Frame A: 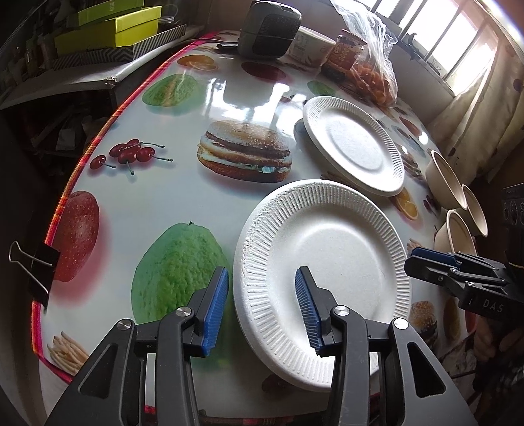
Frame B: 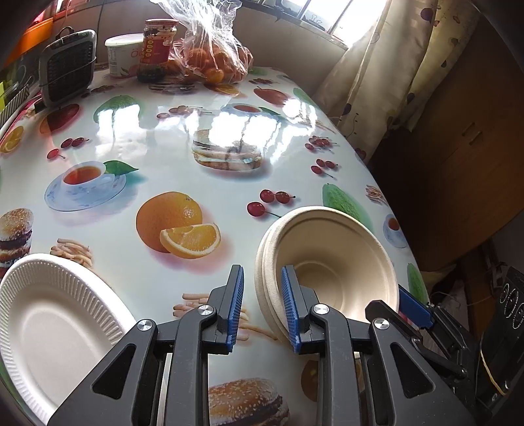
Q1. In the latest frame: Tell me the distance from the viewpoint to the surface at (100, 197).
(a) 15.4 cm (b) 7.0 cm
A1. a

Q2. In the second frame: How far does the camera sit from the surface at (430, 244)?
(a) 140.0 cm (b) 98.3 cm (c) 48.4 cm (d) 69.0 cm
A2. d

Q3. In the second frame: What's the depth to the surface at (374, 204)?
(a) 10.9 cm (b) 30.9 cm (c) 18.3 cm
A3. b

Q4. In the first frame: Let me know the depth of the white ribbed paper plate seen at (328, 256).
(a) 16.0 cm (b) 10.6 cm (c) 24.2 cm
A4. a

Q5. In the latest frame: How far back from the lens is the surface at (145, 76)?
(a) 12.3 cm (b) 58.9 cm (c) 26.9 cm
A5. c

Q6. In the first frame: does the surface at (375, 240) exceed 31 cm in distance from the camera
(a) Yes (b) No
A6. b

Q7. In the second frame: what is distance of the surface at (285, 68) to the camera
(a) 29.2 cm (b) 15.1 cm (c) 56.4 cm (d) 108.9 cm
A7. c

